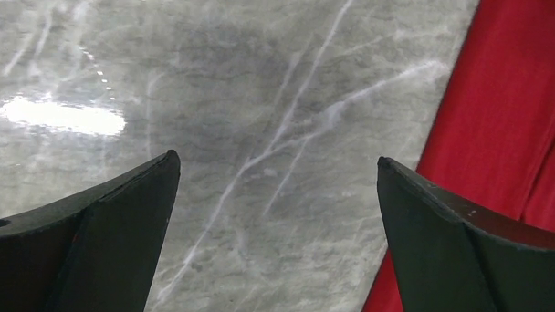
Give the along-axis distance from the fingertip plane to the red cloth at (506, 143). 85 mm
Find the left/right offset of the red cloth at (506, 143) relative to the tips of the gripper. right 175 mm
